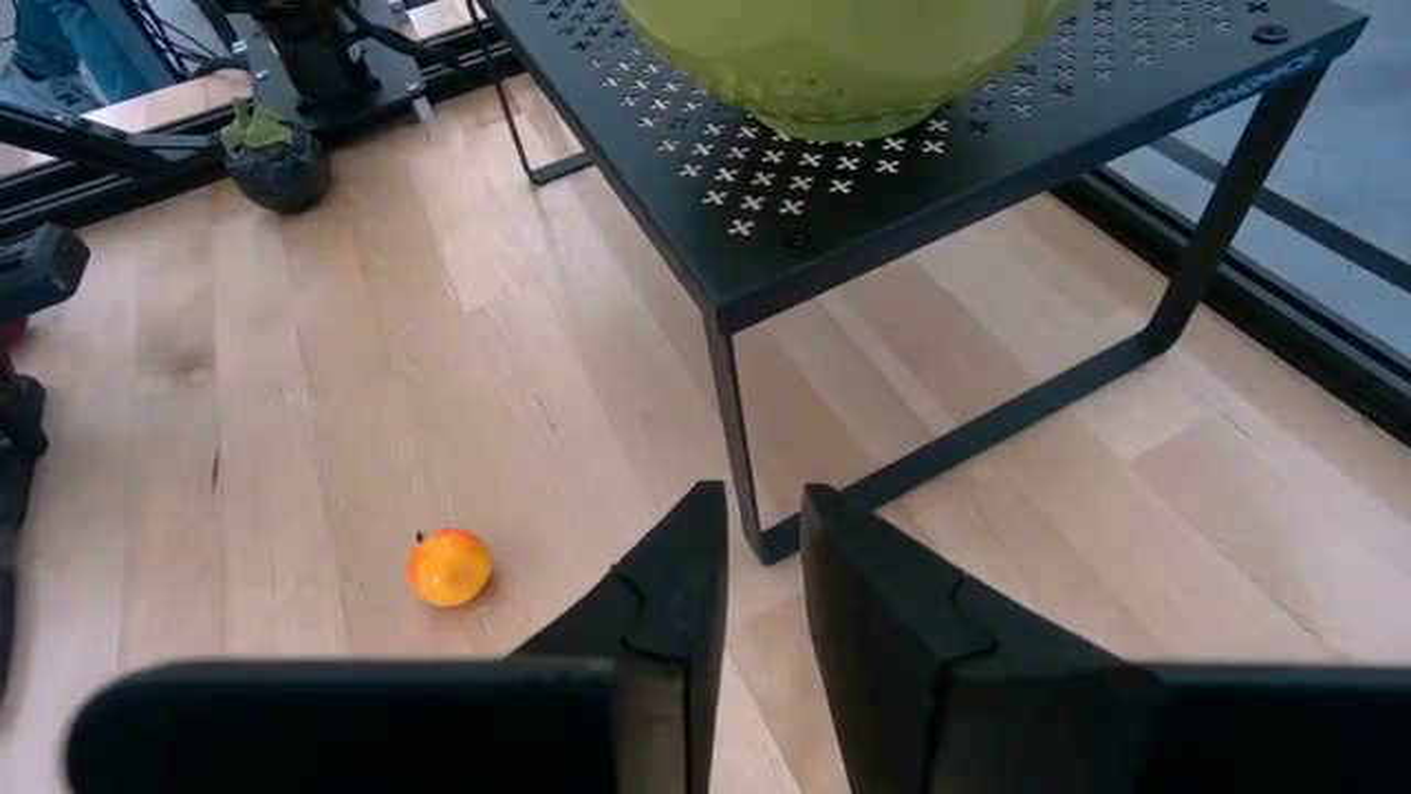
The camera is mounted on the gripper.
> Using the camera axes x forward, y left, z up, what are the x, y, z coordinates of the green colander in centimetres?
(15.8, -3.1, 7.3)
